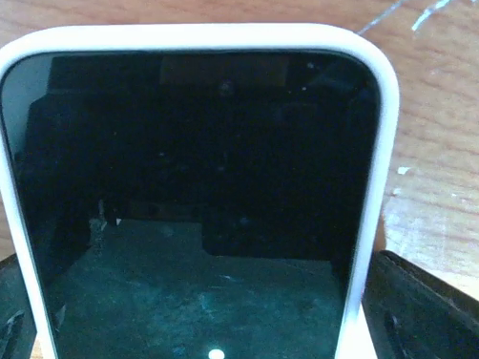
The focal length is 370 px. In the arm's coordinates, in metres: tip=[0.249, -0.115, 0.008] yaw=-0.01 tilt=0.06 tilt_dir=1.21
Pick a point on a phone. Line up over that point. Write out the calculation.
Phone: pixel (193, 170)
Going straight down, the gripper lands at: (202, 274)
Gap right in the picture: about -0.002 m
Gap up in the picture: about 0.034 m
Picture right, in the arm's axes = (cos(yaw), sin(yaw)) = (cos(-0.01), sin(-0.01)) = (1.000, -0.010)
Picture up, in the arm's axes = (-sin(yaw), cos(yaw)) = (0.010, 1.000)
Move = gap right * picture right + gap up * picture up = -0.002 * (1.000, -0.010) + 0.034 * (0.010, 1.000) = (-0.002, 0.034) m
New position = tip + move = (0.249, -0.115) + (-0.002, 0.034) = (0.247, -0.081) m
Distance to move = sqrt((-0.002)^2 + 0.034^2) = 0.034 m
Lined up before moving (within 0.02 m)? 0.034 >= 0.02, so no
